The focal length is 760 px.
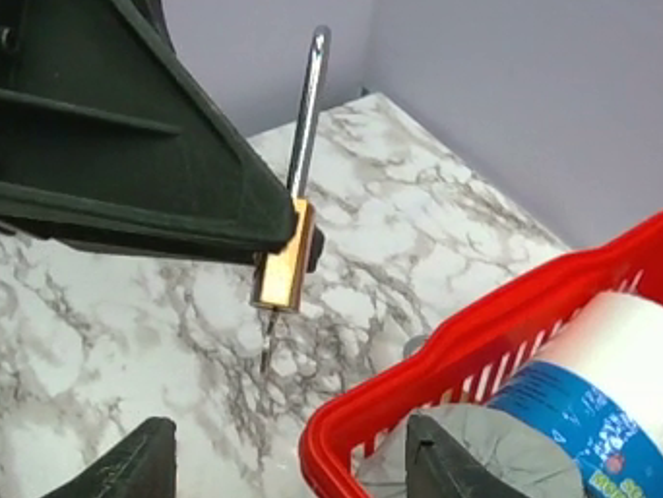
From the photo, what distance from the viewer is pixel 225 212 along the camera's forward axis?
0.588 ft

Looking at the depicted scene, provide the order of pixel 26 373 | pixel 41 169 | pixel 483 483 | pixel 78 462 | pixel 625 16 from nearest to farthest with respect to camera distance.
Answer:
pixel 483 483 → pixel 41 169 → pixel 78 462 → pixel 26 373 → pixel 625 16

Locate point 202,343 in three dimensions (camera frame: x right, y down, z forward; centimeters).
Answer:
(-11.7, 8.6, 68.3)

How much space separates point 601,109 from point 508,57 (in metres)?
0.122

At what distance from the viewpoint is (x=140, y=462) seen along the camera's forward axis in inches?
4.52

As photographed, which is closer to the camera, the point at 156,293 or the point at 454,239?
the point at 156,293

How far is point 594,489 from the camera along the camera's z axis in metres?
0.375

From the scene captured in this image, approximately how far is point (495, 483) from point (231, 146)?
0.105 metres

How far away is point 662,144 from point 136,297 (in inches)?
19.77

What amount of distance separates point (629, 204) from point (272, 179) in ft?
2.134

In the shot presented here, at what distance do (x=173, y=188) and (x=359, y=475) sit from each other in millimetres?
242

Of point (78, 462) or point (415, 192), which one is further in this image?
point (415, 192)

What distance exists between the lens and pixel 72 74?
18.6cm

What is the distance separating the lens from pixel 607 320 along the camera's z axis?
1.389 feet

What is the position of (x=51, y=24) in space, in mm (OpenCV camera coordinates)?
(-67, -54, 188)

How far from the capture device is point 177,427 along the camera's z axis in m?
0.619

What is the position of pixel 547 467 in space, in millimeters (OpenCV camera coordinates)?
(103, 104, 355)

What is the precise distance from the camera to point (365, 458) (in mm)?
386

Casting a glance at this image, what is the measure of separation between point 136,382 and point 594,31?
521mm

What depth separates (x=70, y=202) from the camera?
0.178m

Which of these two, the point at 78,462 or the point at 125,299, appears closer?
the point at 78,462

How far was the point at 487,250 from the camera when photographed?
0.809 metres

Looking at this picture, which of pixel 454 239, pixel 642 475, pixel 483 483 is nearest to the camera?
pixel 483 483
